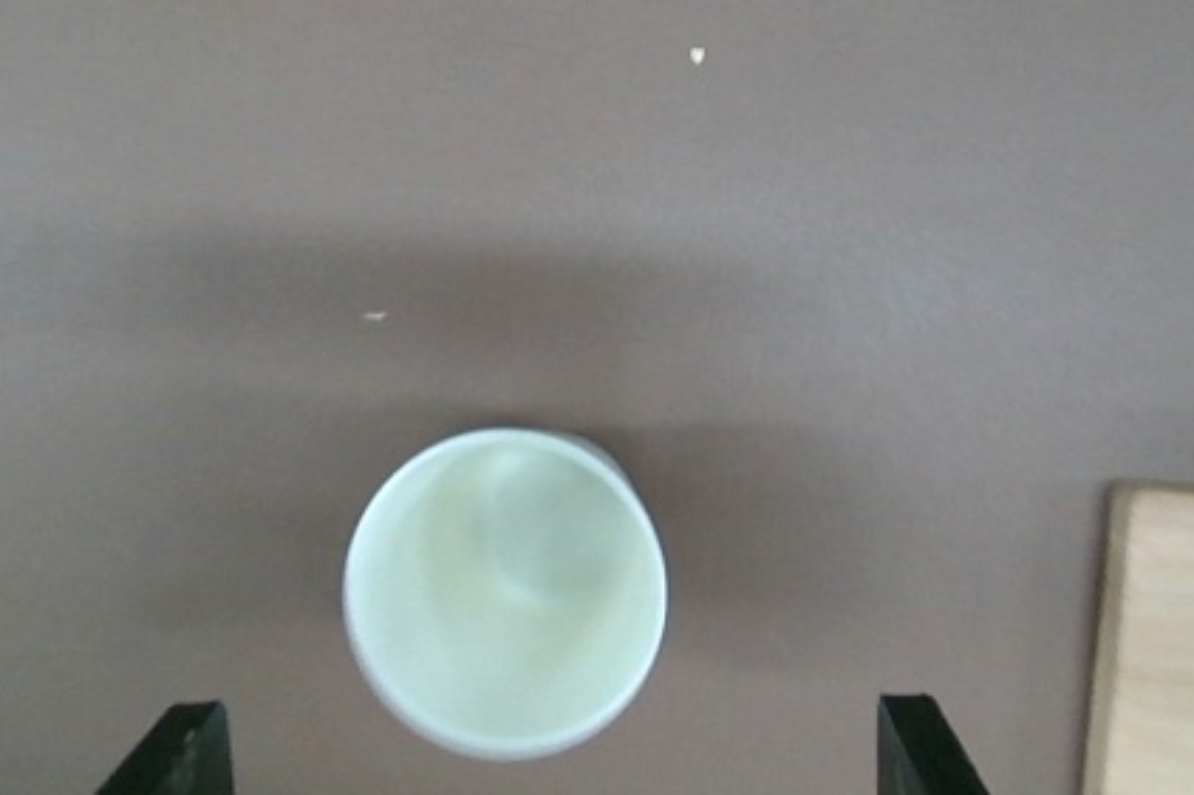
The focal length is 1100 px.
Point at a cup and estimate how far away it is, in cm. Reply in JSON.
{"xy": [502, 572], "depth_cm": 33.6}
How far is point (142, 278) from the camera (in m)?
0.343
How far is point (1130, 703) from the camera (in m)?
0.315
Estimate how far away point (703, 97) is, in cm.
33.2
